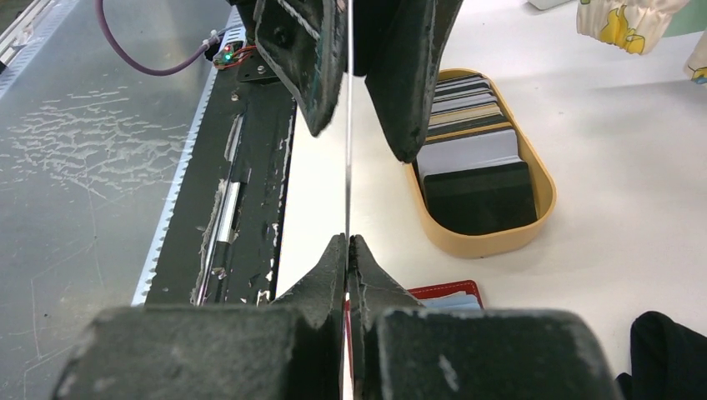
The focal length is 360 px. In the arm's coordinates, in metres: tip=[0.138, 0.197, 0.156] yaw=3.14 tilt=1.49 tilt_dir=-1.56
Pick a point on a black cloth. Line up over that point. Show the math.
Black cloth: pixel (669, 347)
Going straight down, the gripper lands at: (376, 333)
Offset right in the image: about 0.179 m
Offset up in the image: about -0.022 m
Image right, in the arm's axes = (cos(yaw), sin(yaw)) = (cos(3.14), sin(3.14)) = (-1.000, 0.002)
Image up, in the arm's axes = (-sin(yaw), cos(yaw)) = (-0.002, -1.000)
Move = offset right * image right + offset up * image up = 0.179 * (-1.000, 0.002) + (-0.022) * (-0.002, -1.000) = (-0.179, 0.022) m
New position = tip + move = (0.138, 0.197) + (-0.179, 0.022) = (-0.041, 0.219) m
Distance to move = sqrt((-0.179)^2 + 0.022^2) = 0.180 m
Lined up to begin with (within 0.02 m)? 0.180 >= 0.02, so no
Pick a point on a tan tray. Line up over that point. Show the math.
Tan tray: pixel (464, 246)
Going straight down, the gripper lands at: (376, 333)
Offset right in the image: about 0.071 m
Offset up in the image: about 0.054 m
Image right, in the arm's axes = (cos(yaw), sin(yaw)) = (cos(3.14), sin(3.14)) = (-1.000, 0.002)
Image up, in the arm's axes = (-sin(yaw), cos(yaw)) = (-0.002, -1.000)
Move = offset right * image right + offset up * image up = 0.071 * (-1.000, 0.002) + 0.054 * (-0.002, -1.000) = (-0.071, -0.054) m
New position = tip + move = (0.138, 0.197) + (-0.071, -0.054) = (0.067, 0.143) m
Distance to move = sqrt((-0.071)^2 + (-0.054)^2) = 0.089 m
Lined up to begin with (within 0.02 m)? 0.089 >= 0.02, so no
